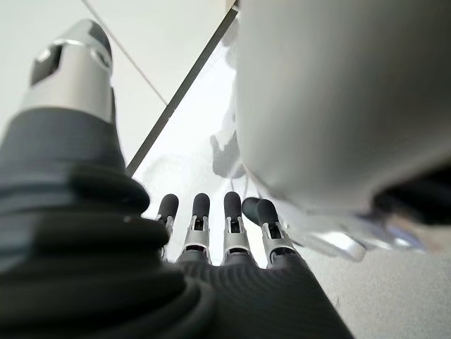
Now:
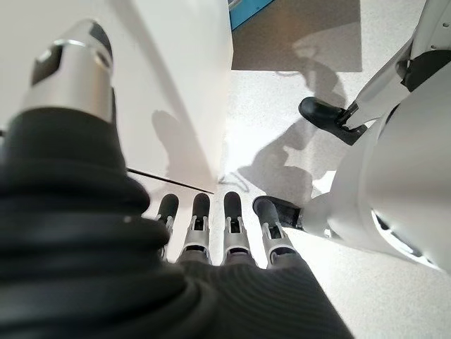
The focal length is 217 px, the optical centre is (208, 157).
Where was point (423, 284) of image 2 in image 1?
[304, 253]
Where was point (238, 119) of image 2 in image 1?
[219, 56]
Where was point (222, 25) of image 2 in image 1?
out of view
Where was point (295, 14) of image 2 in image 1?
out of view
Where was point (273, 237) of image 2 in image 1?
on the gripper
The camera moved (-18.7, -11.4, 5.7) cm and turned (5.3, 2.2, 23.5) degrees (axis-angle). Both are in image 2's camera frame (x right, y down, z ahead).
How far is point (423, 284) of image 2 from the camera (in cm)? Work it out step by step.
Same point in image 1: (304, 253)
Lens distortion: small
With the camera's turn undone = (304, 253) rotated by (-5.3, -2.2, -23.5) degrees = (332, 229)
Disparity in x = 332 - 423 = -91 px
Pixels from centre = 332 - 208 = 124 px
Depth = (focal length * move right - pixels from centre * move ahead) / disparity = (217 * (-18.7) - 124 * 5.7) / (-91) = (-4057.9 - 706.8) / (-91) = -4764.7 / (-91) = 52.4 cm
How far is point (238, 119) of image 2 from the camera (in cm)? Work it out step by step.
Same point in image 1: (219, 56)
Lens distortion: small
With the camera's turn undone = (219, 56) rotated by (-5.3, -2.2, -23.5) degrees = (175, 84)
Disparity in x = 175 - 238 = -63 px
Pixels from centre = 175 - 208 = -33 px
Depth = (focal length * move right - pixels from centre * move ahead) / disparity = (217 * (-18.7) - (-33) * 5.7) / (-63) = (-4057.9 - (-188.1)) / (-63) = -3869.8 / (-63) = 61.4 cm
